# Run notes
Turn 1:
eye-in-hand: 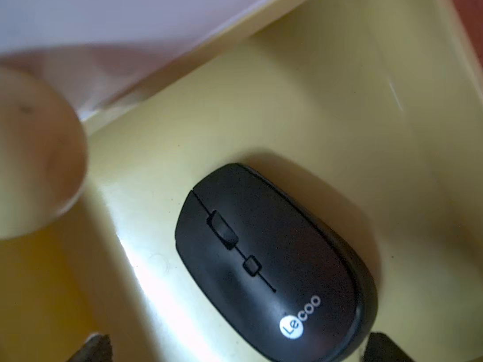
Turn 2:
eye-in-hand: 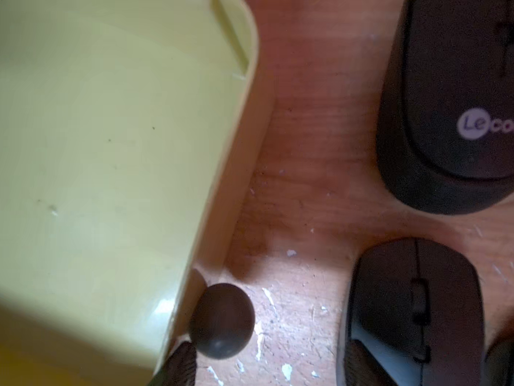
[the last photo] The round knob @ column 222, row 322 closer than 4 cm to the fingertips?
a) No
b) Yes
b) Yes
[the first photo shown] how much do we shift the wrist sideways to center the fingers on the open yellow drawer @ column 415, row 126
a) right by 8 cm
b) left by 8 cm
a) right by 8 cm
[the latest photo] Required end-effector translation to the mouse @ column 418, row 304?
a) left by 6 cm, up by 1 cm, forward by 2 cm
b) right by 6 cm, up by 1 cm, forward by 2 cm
b) right by 6 cm, up by 1 cm, forward by 2 cm
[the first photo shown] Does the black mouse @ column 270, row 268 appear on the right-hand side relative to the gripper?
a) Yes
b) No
a) Yes
